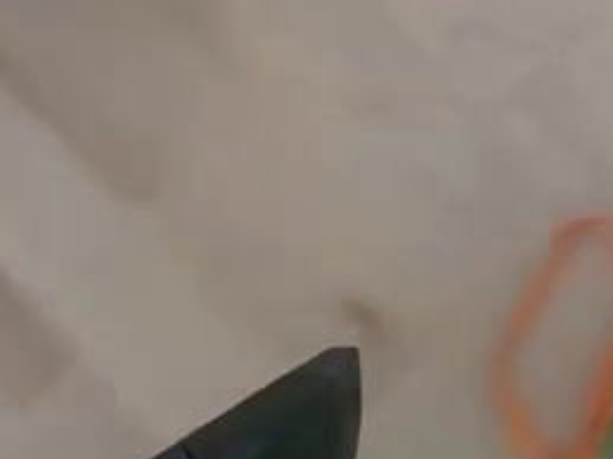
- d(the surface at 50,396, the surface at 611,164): 0.186 metres
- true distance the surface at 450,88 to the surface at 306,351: 0.090 metres
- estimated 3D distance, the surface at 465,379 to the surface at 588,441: 0.039 metres
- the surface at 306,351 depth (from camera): 0.235 metres
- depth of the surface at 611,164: 0.210 metres
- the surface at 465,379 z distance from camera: 0.219 metres
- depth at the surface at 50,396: 0.260 metres
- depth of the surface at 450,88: 0.227 metres
